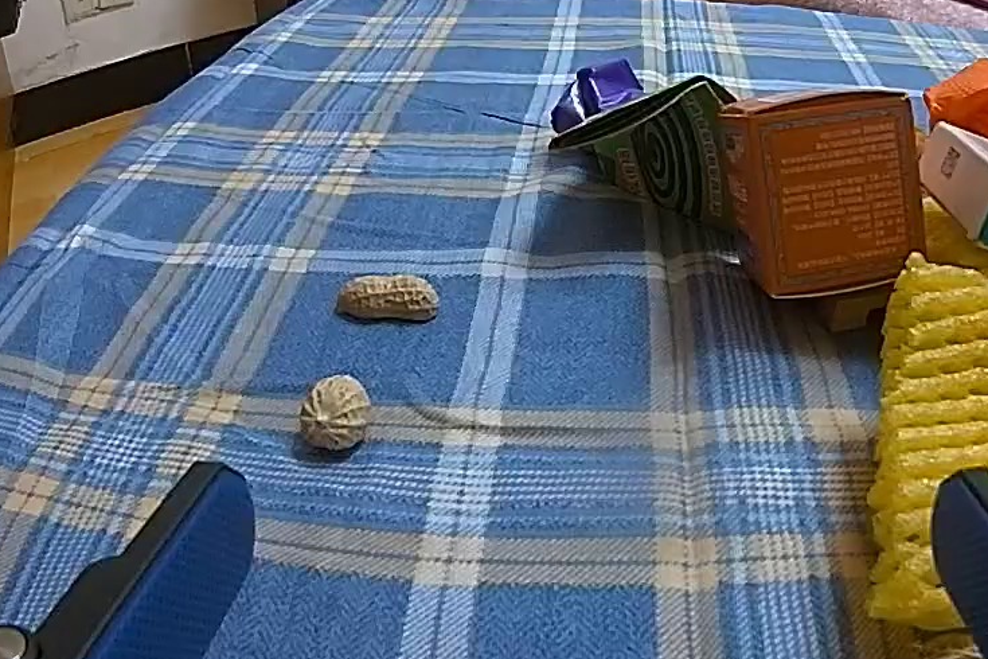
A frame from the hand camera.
Can you confirm whether the orange box near x=820, y=167 is narrower than 30 millimetres? Yes or no? -> No
To get the orange box near x=820, y=167 to the horizontal middle of the wrist-camera image, which way does it need to be moved sideways? -> left
